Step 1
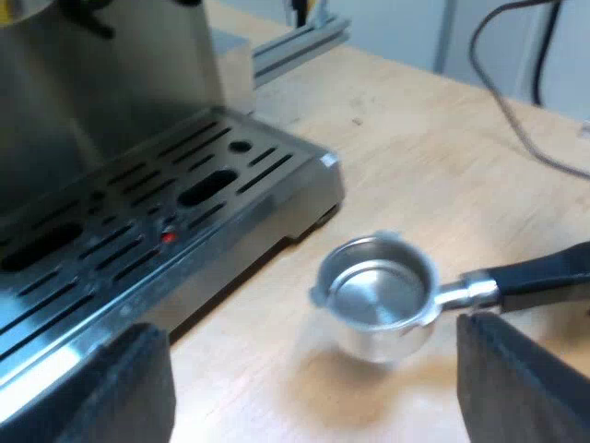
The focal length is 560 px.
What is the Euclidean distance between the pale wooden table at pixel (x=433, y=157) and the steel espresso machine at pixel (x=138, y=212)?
~300 mm.
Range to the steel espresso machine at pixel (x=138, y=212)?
~381 mm.
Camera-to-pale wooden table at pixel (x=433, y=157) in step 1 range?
~550 mm.
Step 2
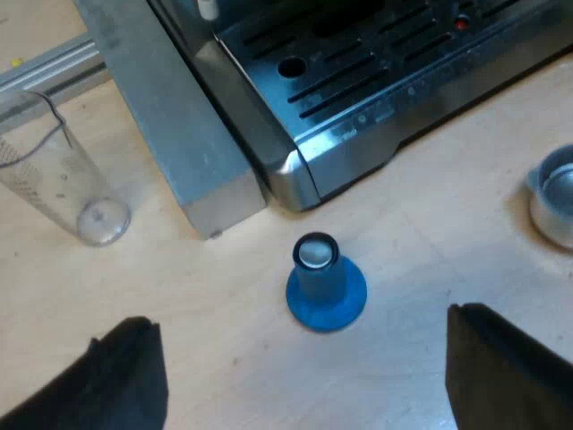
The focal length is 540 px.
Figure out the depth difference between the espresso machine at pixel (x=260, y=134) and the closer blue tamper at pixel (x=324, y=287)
~48 mm.
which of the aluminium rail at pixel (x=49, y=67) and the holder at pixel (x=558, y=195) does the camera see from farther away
The aluminium rail.
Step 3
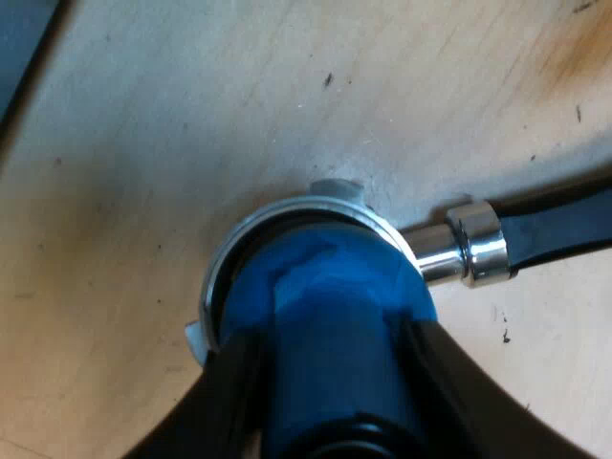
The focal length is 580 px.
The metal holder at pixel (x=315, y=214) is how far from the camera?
~150 mm.
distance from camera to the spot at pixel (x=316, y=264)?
~122 mm.
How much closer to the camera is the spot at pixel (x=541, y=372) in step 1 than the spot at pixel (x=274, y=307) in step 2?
261 mm.
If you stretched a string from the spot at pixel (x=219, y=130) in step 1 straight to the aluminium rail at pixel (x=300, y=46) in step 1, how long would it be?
~270 mm.
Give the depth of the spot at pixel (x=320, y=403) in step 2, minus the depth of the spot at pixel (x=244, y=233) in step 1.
-62 mm.
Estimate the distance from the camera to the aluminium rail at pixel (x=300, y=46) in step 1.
~684 mm.
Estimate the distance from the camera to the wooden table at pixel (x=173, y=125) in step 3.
~185 mm.
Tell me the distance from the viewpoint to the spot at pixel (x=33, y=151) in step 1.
~370 mm.
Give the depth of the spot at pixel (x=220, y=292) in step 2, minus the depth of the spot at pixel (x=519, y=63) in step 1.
-991 mm.
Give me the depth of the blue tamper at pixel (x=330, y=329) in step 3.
~103 mm.
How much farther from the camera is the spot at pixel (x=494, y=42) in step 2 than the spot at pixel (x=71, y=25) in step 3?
175 mm.
